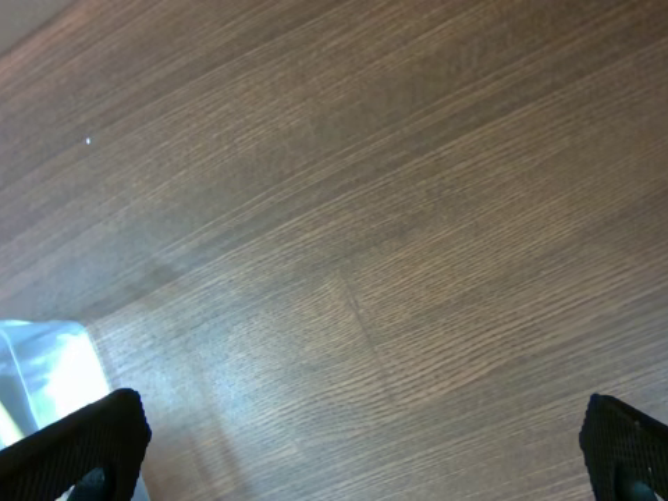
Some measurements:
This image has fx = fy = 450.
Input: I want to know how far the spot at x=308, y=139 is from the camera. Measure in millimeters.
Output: 310
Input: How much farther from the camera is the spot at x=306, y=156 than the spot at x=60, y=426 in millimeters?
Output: 232
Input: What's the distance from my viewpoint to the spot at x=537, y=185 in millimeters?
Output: 270
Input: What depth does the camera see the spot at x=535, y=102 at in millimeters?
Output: 273
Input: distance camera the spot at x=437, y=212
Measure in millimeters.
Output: 285
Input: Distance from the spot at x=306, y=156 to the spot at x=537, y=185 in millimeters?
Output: 151
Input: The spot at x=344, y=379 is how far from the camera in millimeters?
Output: 295
